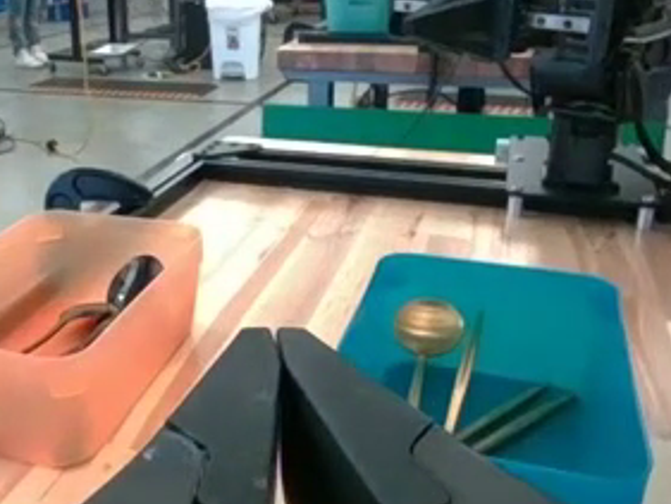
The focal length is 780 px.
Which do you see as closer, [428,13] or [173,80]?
[428,13]

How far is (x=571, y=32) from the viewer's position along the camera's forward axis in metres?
0.57

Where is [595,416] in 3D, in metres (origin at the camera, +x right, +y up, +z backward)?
(0.130, -0.084, -0.421)

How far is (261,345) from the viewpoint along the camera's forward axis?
97mm

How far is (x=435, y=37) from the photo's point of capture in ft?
1.84

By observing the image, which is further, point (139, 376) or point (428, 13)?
point (428, 13)

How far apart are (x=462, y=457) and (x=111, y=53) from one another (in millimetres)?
5807

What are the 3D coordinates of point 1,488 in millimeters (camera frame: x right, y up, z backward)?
(-162, -115, -356)

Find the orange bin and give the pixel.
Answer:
[39, 357]

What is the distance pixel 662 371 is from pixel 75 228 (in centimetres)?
38.4

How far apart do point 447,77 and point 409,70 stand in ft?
0.28

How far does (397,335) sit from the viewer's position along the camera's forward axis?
0.46 meters

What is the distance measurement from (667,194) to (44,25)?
19.082 ft

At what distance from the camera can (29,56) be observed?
17.950ft

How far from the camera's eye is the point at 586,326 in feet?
1.48

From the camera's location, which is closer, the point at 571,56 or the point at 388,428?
the point at 388,428

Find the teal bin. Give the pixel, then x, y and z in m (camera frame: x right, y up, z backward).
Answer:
[557,426], at (0.114, -0.091, -0.432)

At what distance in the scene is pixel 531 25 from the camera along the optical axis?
1.929 ft

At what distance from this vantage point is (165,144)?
4.22 m
